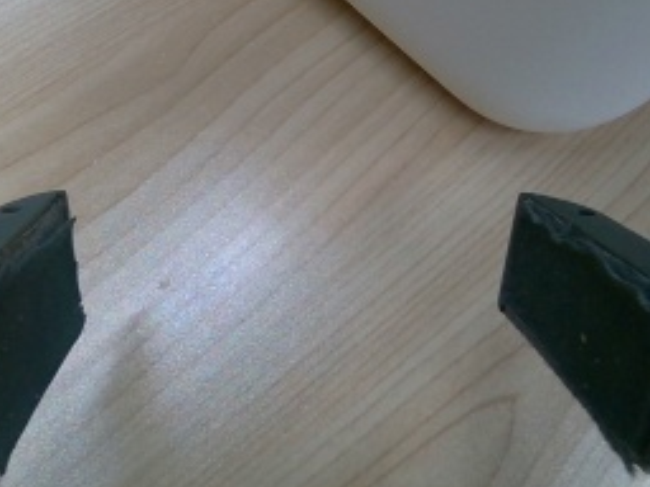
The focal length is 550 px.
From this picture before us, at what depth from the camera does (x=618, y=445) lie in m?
0.081

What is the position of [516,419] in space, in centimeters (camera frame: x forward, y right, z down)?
(13.4, 4.4, 4.1)

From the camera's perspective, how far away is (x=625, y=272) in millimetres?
78

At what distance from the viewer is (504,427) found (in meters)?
0.133

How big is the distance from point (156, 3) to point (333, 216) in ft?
0.286

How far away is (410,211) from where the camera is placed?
0.150m

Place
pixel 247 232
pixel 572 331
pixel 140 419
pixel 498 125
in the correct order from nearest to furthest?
pixel 572 331
pixel 140 419
pixel 247 232
pixel 498 125

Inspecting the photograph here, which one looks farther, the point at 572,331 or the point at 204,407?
the point at 204,407

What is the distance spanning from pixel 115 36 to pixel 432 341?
12.3 centimetres

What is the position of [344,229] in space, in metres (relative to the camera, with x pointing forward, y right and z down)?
(0.144, 0.004, -0.004)

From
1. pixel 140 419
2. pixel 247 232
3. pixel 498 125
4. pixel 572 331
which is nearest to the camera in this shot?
pixel 572 331

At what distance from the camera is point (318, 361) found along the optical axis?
0.430 feet

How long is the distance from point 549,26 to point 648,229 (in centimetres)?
6.4

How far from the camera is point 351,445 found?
126mm

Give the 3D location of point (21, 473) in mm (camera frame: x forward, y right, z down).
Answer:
(112, -65, 50)

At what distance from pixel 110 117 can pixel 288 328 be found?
0.076m

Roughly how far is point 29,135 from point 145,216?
4.1cm

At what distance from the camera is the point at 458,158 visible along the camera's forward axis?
0.518 ft

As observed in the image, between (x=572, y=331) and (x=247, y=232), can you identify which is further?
(x=247, y=232)

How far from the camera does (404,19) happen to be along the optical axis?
0.149m

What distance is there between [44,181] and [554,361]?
123 millimetres

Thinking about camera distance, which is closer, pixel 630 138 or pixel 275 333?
pixel 275 333

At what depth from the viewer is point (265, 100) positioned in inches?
6.11
